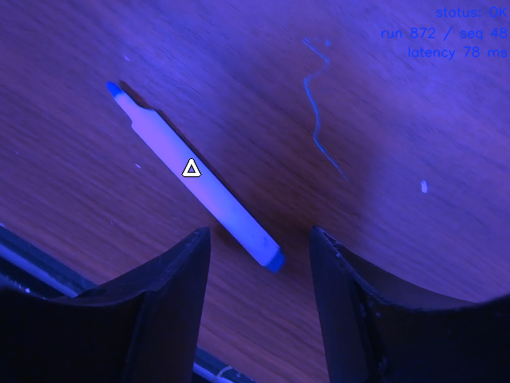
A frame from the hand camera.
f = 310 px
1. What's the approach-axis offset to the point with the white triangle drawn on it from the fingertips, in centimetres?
2.0 cm
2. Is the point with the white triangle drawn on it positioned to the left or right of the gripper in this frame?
left
